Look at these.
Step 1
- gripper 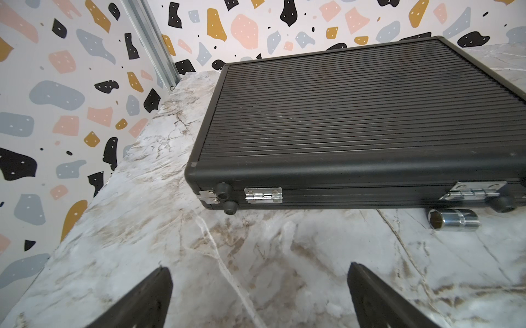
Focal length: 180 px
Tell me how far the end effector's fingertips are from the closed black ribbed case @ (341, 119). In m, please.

Around 0.144 meters to the closed black ribbed case @ (341, 119).

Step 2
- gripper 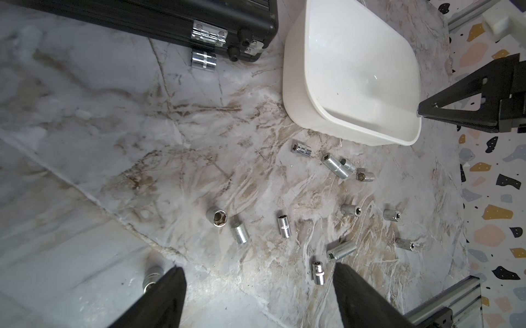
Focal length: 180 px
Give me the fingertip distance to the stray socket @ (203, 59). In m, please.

Something like 0.203 meters.

